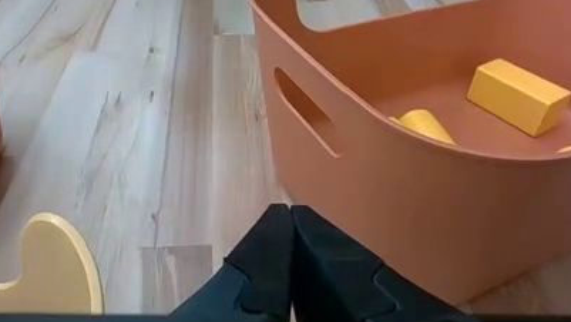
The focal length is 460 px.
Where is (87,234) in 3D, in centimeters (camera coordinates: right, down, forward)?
(-11.3, 4.2, 25.6)

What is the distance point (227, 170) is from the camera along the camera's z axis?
30.0 cm

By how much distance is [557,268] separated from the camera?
0.261m

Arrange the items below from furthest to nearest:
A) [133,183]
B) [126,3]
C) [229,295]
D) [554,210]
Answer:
[126,3]
[133,183]
[554,210]
[229,295]

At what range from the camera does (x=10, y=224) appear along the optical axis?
25.7cm

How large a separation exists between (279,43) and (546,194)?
125 mm

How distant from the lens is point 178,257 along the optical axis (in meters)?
0.250

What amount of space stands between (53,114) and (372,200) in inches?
9.90

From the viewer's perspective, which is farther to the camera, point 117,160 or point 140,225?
point 117,160

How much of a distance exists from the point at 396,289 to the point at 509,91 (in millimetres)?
322

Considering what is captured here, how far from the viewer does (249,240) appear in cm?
8.4

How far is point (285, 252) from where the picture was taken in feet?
0.260

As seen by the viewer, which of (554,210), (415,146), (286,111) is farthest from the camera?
(286,111)

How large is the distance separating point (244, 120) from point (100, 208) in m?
0.120

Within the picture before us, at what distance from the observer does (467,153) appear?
0.161 meters

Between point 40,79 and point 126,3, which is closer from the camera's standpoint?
point 40,79

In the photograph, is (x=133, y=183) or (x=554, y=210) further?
(x=133, y=183)

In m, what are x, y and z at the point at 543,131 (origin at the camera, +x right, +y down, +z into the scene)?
(0.184, -0.021, 0.344)

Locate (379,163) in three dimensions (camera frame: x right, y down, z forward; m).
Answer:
(0.037, 0.001, 0.188)

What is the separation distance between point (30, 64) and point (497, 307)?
38.5 centimetres

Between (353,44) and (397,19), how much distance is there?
0.113ft

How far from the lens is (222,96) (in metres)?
0.358

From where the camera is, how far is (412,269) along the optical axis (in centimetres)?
21.9
